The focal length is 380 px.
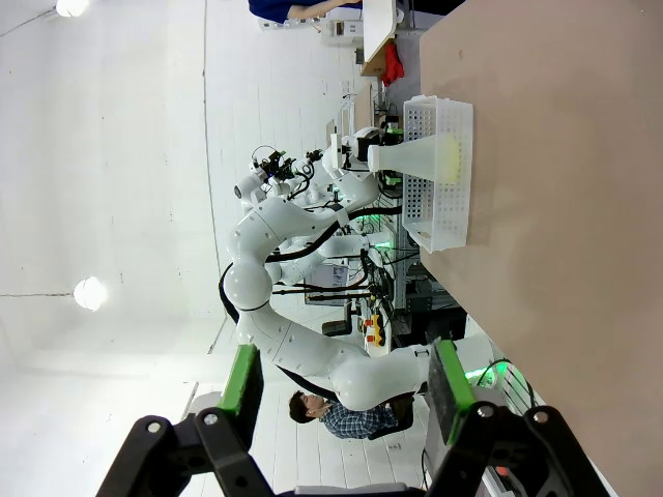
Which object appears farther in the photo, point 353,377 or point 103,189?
point 103,189

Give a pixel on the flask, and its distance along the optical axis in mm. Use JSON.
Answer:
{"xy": [419, 156], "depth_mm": 703}

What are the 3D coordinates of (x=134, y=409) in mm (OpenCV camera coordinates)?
(-1836, 1416, 2930)

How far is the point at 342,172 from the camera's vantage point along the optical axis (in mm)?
848

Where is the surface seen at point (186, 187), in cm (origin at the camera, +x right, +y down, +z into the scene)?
(-159.3, -74.0, 383.9)

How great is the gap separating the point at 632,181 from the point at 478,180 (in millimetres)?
352

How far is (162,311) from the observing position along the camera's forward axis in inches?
165.06

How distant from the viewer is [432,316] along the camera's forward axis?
7.731 ft

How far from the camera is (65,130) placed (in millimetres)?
3323

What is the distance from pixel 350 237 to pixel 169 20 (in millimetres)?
3307

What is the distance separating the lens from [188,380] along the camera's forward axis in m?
3.361

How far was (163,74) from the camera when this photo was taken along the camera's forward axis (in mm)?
3402

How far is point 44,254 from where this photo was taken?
11.936 feet

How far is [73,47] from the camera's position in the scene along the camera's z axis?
3035mm

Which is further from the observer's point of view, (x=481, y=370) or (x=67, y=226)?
(x=67, y=226)

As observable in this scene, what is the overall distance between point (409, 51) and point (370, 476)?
150.69 inches

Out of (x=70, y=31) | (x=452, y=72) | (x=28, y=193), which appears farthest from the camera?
(x=28, y=193)

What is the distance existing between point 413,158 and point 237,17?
3.716m
